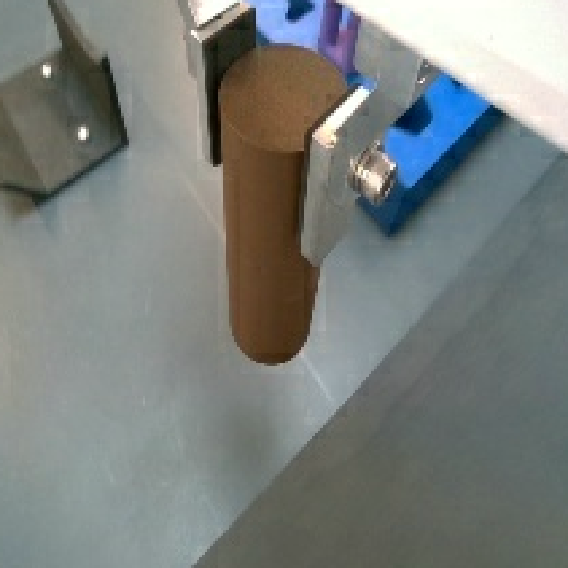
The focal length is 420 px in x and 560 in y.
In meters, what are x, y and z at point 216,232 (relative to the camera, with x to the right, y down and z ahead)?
(-0.056, -0.032, 0.343)

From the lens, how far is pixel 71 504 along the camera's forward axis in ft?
0.856

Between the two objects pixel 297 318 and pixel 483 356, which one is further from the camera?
pixel 483 356

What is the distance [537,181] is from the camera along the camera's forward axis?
392 mm

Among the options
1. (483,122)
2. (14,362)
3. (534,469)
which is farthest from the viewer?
(483,122)

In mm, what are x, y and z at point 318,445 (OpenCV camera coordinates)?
(23, 80, 282)

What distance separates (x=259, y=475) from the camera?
0.917ft

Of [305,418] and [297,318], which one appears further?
[305,418]

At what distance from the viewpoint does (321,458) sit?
270 mm

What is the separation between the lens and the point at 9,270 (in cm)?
31.4

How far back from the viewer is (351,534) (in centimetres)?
21.8

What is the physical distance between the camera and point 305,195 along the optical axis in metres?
0.121

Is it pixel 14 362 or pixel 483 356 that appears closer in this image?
pixel 483 356

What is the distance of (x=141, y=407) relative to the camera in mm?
287

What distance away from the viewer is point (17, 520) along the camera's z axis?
254 mm

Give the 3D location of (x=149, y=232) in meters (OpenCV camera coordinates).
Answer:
(-0.111, -0.032, 0.337)

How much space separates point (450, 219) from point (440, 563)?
0.781ft

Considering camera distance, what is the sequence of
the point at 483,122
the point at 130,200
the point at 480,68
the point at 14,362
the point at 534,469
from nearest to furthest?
the point at 480,68 → the point at 534,469 → the point at 14,362 → the point at 130,200 → the point at 483,122

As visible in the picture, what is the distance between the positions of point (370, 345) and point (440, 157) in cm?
12.2

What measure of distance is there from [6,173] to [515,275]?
1.262 feet

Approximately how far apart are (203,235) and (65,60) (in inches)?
8.03

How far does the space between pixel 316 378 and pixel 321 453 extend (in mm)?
46

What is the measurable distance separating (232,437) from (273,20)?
269 millimetres
